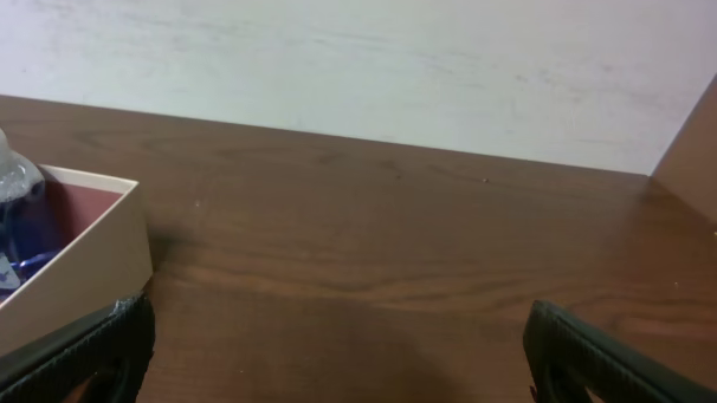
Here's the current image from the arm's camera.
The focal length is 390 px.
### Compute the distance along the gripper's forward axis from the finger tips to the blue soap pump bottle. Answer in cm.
Looking down the gripper's axis, the fingertips are behind the blue soap pump bottle by 14 cm.

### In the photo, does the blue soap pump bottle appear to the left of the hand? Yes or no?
Yes

